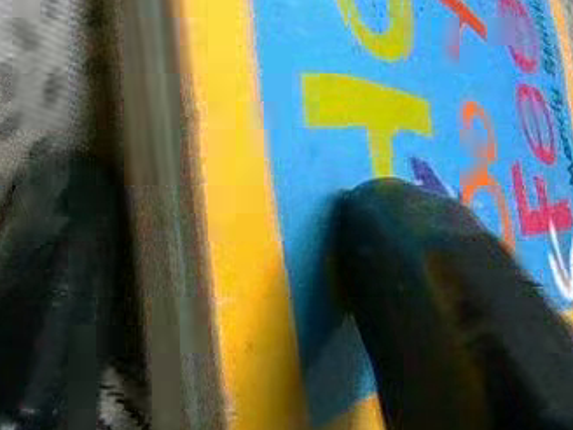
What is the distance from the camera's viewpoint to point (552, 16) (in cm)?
20.9

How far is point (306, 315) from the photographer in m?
0.097

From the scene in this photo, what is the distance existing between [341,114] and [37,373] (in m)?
0.065

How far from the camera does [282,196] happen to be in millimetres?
95

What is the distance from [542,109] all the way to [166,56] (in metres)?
0.126

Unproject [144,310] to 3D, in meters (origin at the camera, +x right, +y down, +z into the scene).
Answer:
(-0.018, 0.012, 0.089)

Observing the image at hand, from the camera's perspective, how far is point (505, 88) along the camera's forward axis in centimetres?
16.6

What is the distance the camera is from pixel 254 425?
3.41 inches

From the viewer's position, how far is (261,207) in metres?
0.092

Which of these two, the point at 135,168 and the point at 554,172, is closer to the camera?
the point at 135,168

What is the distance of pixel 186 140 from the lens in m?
0.086

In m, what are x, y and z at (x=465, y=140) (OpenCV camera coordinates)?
(0.035, -0.015, 0.145)

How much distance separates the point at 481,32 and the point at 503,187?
0.113 feet

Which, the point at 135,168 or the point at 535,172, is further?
the point at 535,172

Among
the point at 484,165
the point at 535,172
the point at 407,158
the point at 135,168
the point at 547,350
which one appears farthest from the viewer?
the point at 535,172

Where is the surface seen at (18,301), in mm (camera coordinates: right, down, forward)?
(-26, 8, 67)

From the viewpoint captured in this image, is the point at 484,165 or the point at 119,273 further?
the point at 484,165

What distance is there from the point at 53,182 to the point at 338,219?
0.041m

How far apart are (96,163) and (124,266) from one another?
0.046 ft

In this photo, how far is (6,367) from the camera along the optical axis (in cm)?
6.1

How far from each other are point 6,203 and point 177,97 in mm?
24

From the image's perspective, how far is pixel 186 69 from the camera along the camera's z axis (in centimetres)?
8.7

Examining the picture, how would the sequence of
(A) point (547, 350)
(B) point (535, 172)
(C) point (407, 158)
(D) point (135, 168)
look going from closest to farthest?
(A) point (547, 350) < (D) point (135, 168) < (C) point (407, 158) < (B) point (535, 172)
